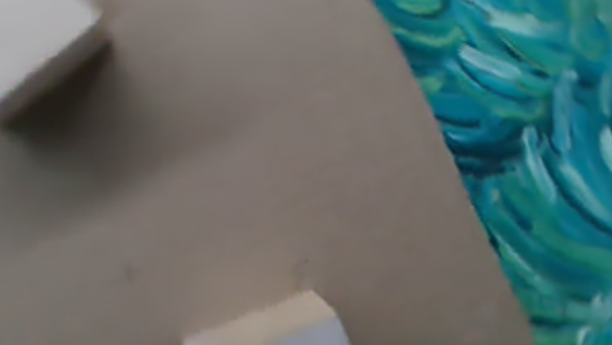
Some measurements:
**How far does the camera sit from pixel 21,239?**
~377 mm

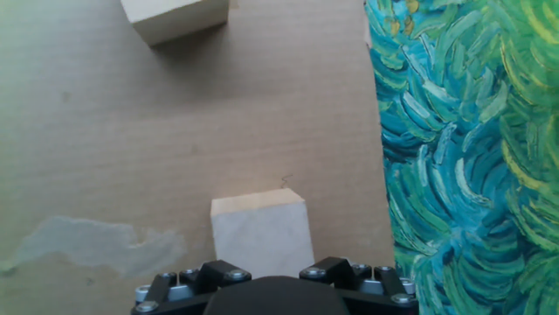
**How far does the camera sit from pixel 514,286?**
~342 mm

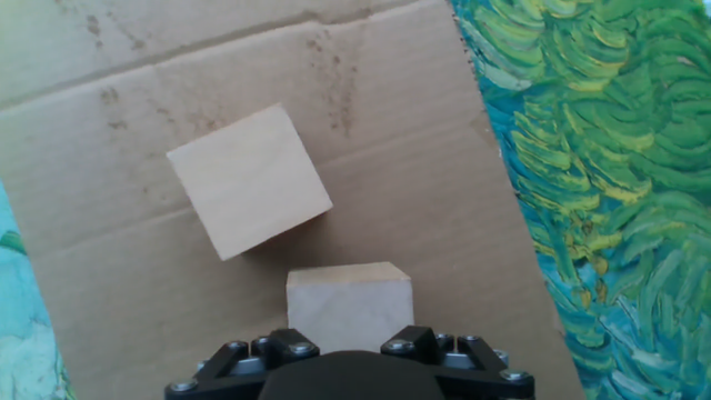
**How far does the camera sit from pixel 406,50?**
~318 mm

